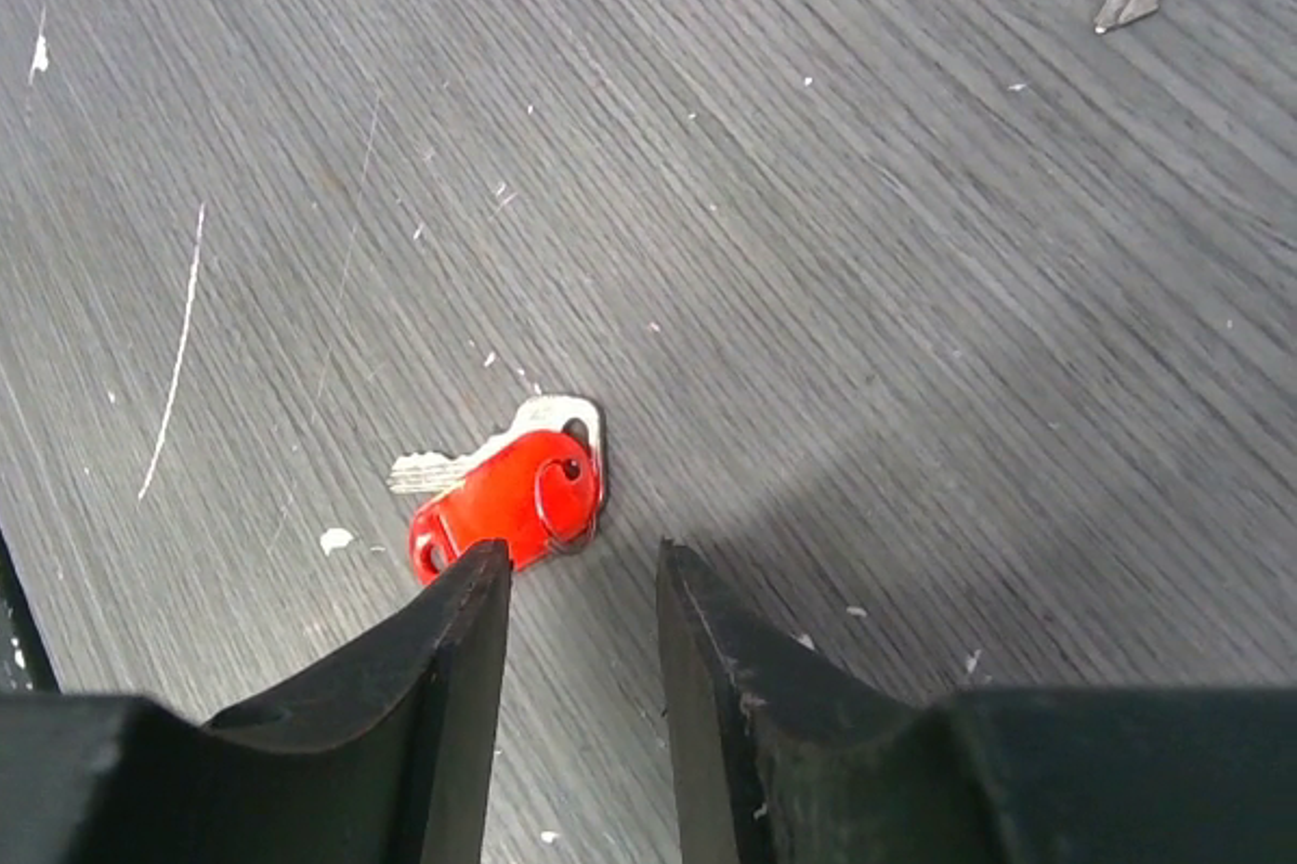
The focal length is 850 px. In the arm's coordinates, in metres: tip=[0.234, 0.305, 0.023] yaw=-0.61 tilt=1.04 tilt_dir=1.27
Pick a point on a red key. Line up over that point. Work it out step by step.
Red key: at (529, 499)
Going straight down, the gripper lands at: (609, 560)
Error right in the image ≈ -0.010 m
Error up in the image ≈ 0.011 m
Image right, in the arm's axes = (cos(yaw), sin(yaw)) = (cos(-0.61), sin(-0.61)) = (0.820, -0.573)
Image up, in the arm's axes = (-sin(yaw), cos(yaw)) = (0.573, 0.820)
Move = error right × image right + error up × image up = -0.010 × (0.820, -0.573) + 0.011 × (0.573, 0.820) = (-0.002, 0.015) m
New position = tip + move = (0.234, 0.305) + (-0.002, 0.015) = (0.232, 0.320) m
Distance to move = √((-0.002)² + 0.015²) = 0.015 m
Lined up before the move (within 0.02 m)? 0.015 < 0.02, so yes
